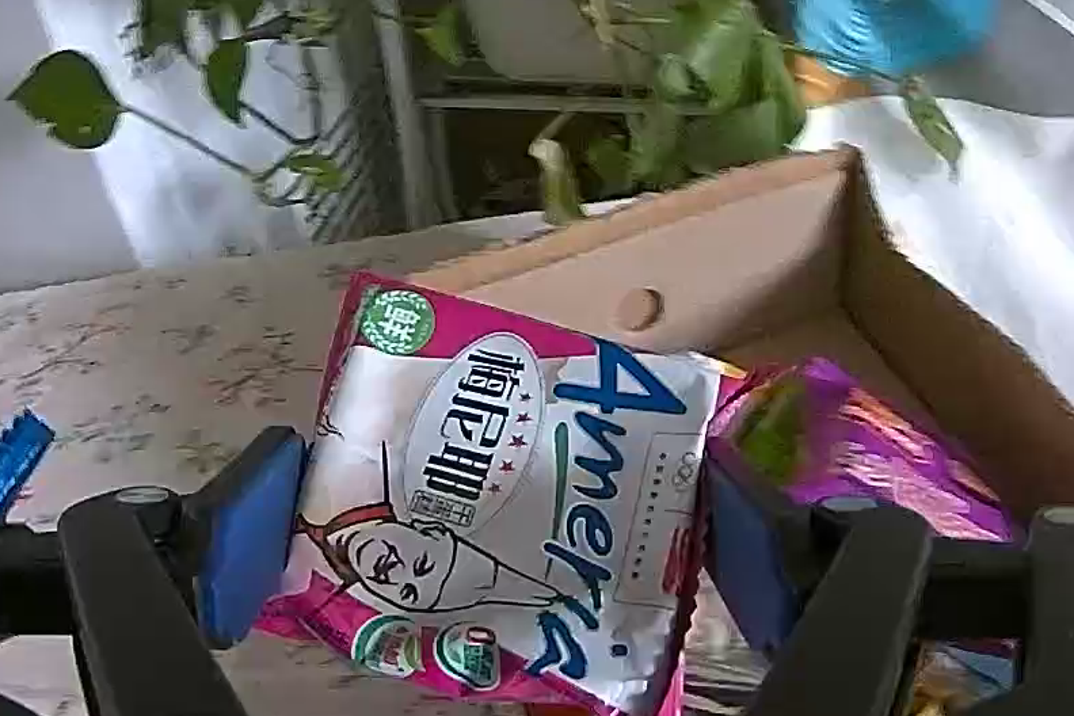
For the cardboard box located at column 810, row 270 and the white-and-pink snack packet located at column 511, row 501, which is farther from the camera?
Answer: the cardboard box
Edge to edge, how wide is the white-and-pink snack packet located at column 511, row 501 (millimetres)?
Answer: 52 millimeters
